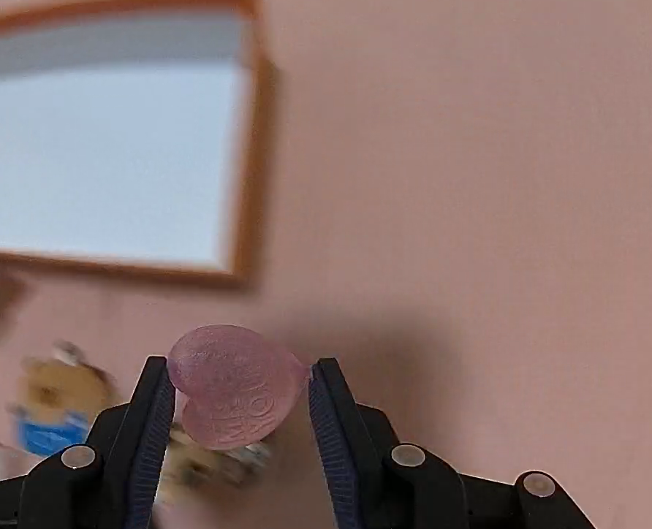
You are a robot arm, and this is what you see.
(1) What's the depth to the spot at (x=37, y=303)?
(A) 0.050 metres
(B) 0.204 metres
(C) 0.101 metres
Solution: B
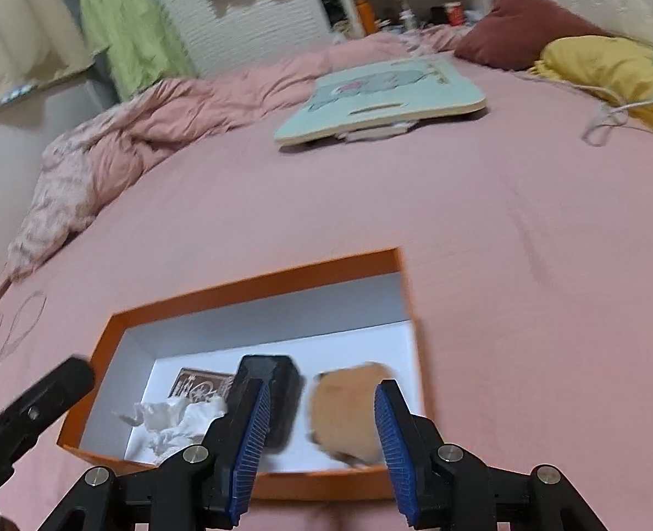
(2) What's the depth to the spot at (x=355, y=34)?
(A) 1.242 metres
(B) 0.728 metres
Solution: A
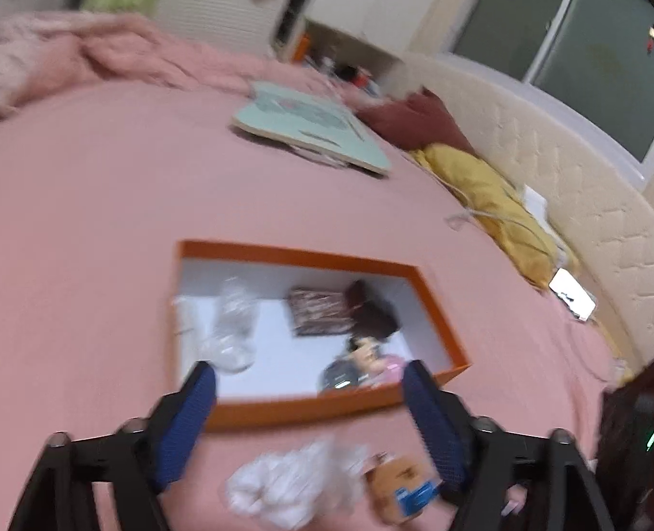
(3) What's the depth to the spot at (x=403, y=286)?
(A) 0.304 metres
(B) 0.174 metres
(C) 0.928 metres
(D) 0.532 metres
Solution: A
